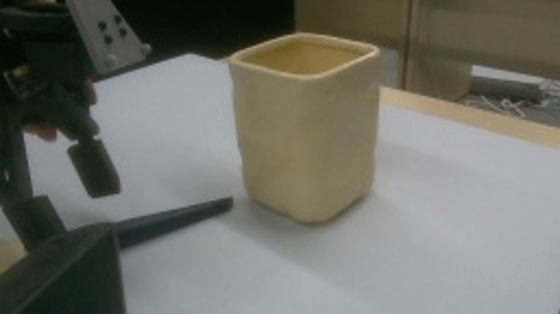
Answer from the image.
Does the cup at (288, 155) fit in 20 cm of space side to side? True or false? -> True
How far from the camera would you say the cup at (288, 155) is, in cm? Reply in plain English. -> The depth of the cup at (288, 155) is 30.7 cm.
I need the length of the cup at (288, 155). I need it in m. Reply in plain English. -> In the real world, the longest dimension of the cup at (288, 155) is about 0.139 m.
